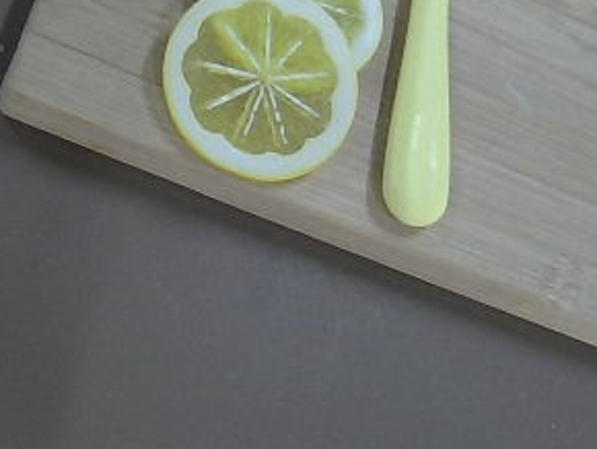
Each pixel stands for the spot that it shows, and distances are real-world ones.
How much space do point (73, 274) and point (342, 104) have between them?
95 millimetres

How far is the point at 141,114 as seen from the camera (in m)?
0.28

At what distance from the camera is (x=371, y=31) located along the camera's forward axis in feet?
1.01

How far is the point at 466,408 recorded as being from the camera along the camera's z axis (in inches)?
12.20

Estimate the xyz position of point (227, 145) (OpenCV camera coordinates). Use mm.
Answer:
(-21, -23, 279)

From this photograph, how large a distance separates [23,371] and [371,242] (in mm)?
112

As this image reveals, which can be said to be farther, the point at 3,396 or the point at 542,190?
the point at 542,190

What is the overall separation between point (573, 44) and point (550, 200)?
2.44 inches

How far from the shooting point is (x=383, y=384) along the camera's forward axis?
30.1 centimetres

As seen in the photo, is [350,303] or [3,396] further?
[350,303]

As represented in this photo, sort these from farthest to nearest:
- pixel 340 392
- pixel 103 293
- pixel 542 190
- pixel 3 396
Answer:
pixel 542 190, pixel 340 392, pixel 103 293, pixel 3 396

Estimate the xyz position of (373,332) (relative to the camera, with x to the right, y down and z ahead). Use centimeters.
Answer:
(2.4, 3.4, 30.5)

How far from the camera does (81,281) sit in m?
0.27

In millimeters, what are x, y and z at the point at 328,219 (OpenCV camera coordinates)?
(9, -1, 293)

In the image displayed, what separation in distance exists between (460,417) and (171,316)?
10.0 centimetres

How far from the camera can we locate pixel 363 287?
1.013 ft

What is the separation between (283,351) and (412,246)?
0.05 m

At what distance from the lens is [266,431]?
0.922 feet

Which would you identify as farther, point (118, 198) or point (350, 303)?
point (350, 303)

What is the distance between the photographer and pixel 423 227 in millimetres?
303

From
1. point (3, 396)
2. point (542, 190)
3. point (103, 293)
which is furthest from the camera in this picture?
point (542, 190)

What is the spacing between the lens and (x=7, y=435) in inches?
9.91

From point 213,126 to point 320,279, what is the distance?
6.1 centimetres
